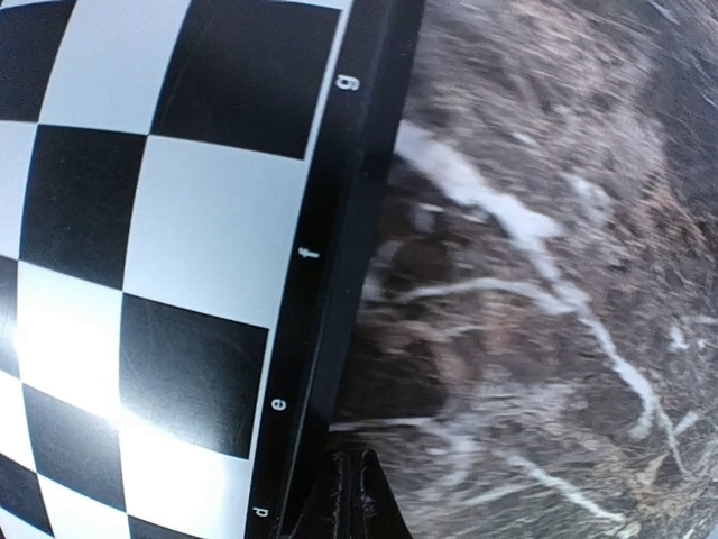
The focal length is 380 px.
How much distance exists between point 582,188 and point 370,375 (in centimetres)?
7.3

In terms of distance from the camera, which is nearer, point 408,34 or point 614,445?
point 408,34

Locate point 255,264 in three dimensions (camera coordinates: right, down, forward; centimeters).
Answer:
(-1.8, -0.1, 7.1)

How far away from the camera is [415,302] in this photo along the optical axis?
0.089m

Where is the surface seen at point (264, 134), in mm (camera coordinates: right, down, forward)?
(-16, -25, 68)

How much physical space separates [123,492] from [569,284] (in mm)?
129

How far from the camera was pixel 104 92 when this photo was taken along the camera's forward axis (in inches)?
2.47

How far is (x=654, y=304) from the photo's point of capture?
0.303ft

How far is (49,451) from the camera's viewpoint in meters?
0.074

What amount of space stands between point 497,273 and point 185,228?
7.1 cm

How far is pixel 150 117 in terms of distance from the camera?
0.212 feet

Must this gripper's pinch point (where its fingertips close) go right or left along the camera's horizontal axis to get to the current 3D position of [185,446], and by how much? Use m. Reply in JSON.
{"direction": "left", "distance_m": 0.037}

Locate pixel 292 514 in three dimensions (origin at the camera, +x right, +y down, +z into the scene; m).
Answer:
(-0.014, 0.060, 0.081)

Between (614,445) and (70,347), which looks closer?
(70,347)

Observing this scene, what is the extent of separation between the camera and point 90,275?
6.9 centimetres

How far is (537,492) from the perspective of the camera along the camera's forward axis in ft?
0.330

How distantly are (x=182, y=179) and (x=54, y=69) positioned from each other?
4.5 cm

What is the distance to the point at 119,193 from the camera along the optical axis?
0.219ft

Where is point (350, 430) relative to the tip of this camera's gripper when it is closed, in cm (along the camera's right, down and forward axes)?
(0.0, -1.1, 0.0)

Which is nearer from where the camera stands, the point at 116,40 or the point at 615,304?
the point at 116,40

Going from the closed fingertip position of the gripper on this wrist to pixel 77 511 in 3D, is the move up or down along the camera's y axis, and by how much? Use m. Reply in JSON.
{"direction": "down", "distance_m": 0.018}

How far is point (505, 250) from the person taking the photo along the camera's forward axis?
8.8 centimetres

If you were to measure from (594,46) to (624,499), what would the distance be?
158 millimetres

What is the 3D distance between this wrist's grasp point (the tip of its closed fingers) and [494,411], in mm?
41
